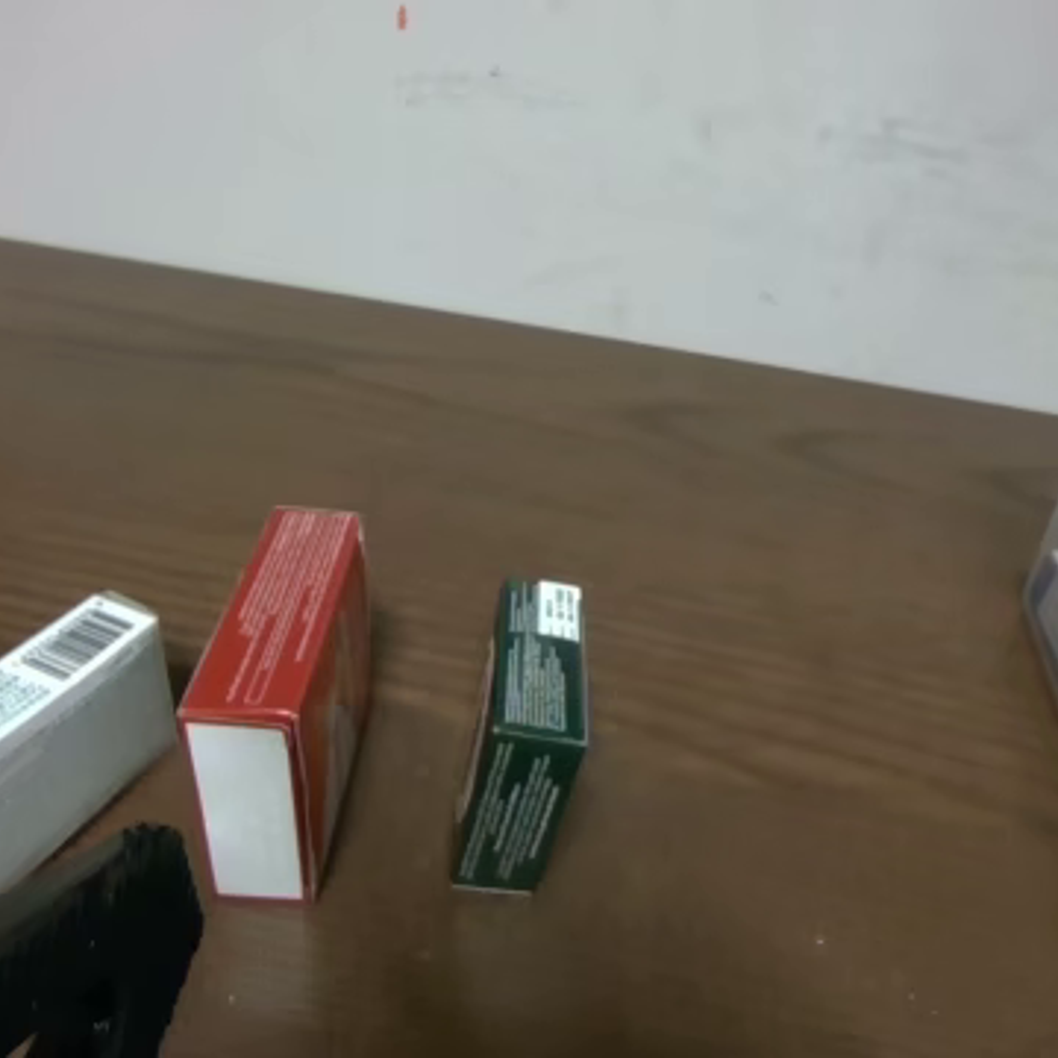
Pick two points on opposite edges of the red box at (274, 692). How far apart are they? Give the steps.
Physical size ~ 10.9 cm
Edges: (256, 898), (292, 508)
Size in pixels = sqrt((292 - 256)**2 + (898 - 508)**2) = 392 px
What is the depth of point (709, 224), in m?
0.560
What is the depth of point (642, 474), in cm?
47.5
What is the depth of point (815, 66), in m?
0.507
